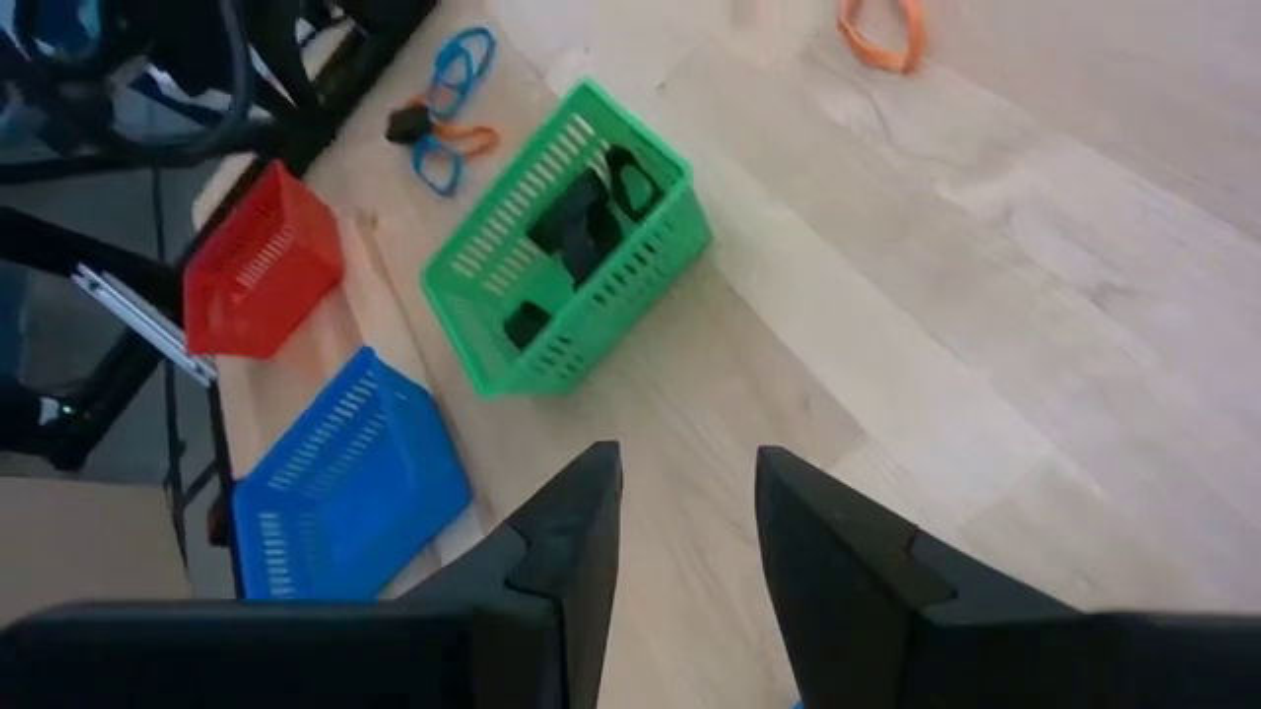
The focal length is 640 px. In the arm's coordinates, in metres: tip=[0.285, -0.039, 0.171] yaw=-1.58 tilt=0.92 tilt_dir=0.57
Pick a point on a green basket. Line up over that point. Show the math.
Green basket: pixel (570, 235)
Spot straight below the gripper: (925, 544)
Error right in the image ≈ -0.147 m
Error up in the image ≈ 0.166 m
Image right, in the arm's axes = (cos(yaw), sin(yaw)) = (cos(-1.58), sin(-1.58)) = (-0.009, -1.000)
Image up, in the arm's axes = (-sin(yaw), cos(yaw)) = (1.000, -0.009)
Move = error right × image right + error up × image up = -0.147 × (-0.009, -1.000) + 0.166 × (1.000, -0.009) = (0.167, 0.146) m
Goal = tip + move = (0.285, -0.039) + (0.167, 0.146) = (0.452, 0.107) m
Length of the move = √(0.167² + 0.146²) = 0.222 m
Lined up to begin with (within 0.02 m)? 0.222 ≥ 0.02, so no
